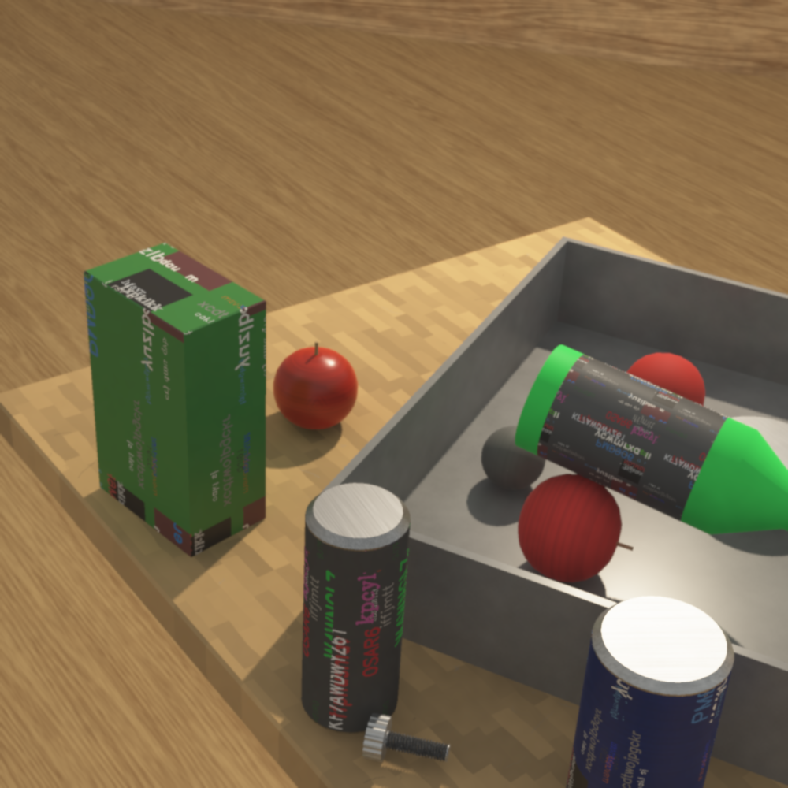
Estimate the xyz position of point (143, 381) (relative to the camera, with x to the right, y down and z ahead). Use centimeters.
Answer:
(-14.9, -0.7, 84.9)

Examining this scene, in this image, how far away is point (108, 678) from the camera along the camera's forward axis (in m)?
1.813

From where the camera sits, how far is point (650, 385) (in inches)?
33.28

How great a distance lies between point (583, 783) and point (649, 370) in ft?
1.191

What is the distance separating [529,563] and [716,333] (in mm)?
316

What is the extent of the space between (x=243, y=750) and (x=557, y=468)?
88.3 centimetres

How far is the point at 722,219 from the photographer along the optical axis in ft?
10.011

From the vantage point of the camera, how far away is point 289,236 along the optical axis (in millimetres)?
2880

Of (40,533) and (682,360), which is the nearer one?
(682,360)

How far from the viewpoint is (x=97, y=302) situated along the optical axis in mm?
855

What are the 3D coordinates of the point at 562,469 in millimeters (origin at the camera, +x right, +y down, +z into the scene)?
(115, 52, 980)

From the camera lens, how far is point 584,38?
385.2 centimetres

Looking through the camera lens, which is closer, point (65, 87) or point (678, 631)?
point (678, 631)

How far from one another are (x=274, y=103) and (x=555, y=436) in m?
2.766

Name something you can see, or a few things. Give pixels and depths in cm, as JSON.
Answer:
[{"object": "can", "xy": [353, 605], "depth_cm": 71.4}, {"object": "ball", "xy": [510, 461], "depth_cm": 93.0}]

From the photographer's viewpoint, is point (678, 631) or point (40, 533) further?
point (40, 533)

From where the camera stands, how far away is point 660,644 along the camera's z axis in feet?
2.168

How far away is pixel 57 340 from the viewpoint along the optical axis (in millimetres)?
2499
